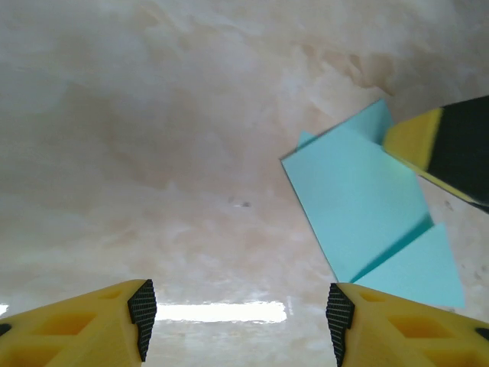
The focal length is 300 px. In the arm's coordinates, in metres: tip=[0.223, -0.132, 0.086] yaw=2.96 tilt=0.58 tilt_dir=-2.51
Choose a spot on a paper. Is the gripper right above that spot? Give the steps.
Paper: pixel (362, 200)
Where the gripper would land: (184, 243)
Gap right in the image ≈ 0.123 m
Gap up in the image ≈ 0.020 m
Image right, in the arm's axes = (cos(yaw), sin(yaw)) = (cos(2.96), sin(2.96)) = (-0.984, 0.181)
Image up, in the arm's axes = (-sin(yaw), cos(yaw)) = (-0.181, -0.984)
Move = gap right × image right + gap up × image up = 0.123 × (-0.984, 0.181) + 0.020 × (-0.181, -0.984) = (-0.125, 0.003) m
Goal = tip + move = (0.223, -0.132) + (-0.125, 0.003) = (0.098, -0.129) m
Distance to move = √((-0.125)² + 0.003²) = 0.125 m
Lined up (within 0.02 m)? 0.125 ≥ 0.02, so no
